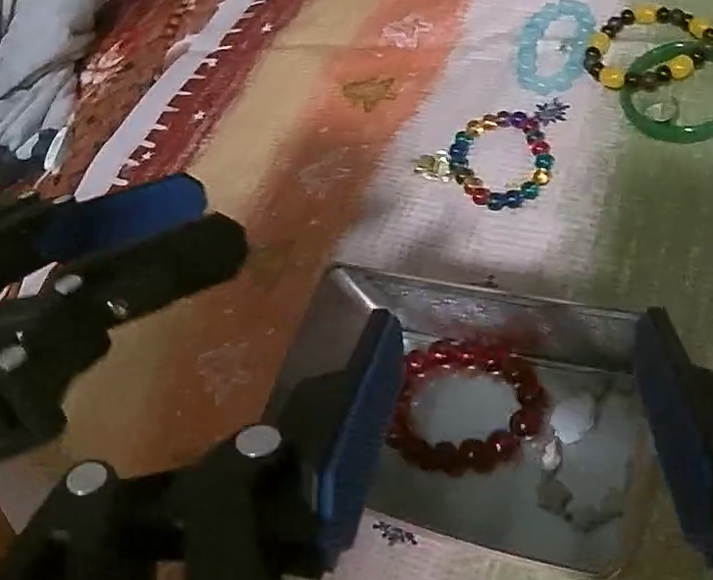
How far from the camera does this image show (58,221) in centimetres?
17.6

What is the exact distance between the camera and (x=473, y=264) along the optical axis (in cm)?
30.5

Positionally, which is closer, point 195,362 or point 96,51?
point 195,362

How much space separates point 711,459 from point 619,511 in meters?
0.17

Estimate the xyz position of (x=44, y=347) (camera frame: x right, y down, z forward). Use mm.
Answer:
(-67, 15, 116)

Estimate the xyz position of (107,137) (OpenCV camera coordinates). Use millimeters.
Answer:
(-248, -132, 538)

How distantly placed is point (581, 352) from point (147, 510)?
0.20 metres

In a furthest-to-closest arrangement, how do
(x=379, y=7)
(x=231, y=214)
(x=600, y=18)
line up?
(x=379, y=7), (x=231, y=214), (x=600, y=18)

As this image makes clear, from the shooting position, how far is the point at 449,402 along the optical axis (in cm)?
27.7

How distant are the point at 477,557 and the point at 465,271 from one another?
0.14 meters

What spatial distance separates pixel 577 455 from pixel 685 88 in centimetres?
20.8

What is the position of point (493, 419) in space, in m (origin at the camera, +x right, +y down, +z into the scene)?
(0.059, 0.059, 0.263)

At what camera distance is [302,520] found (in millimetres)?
81

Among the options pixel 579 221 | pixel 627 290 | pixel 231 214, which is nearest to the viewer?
pixel 627 290

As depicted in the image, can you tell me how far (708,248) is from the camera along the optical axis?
244mm

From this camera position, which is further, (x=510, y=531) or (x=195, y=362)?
(x=195, y=362)

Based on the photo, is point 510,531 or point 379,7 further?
point 379,7

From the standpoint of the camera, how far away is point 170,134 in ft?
1.63

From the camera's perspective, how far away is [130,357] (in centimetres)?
39.3

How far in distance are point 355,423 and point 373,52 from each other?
378 mm

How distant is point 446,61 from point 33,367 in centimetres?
34.4

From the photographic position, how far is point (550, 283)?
0.28 m

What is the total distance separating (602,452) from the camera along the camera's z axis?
23.1cm
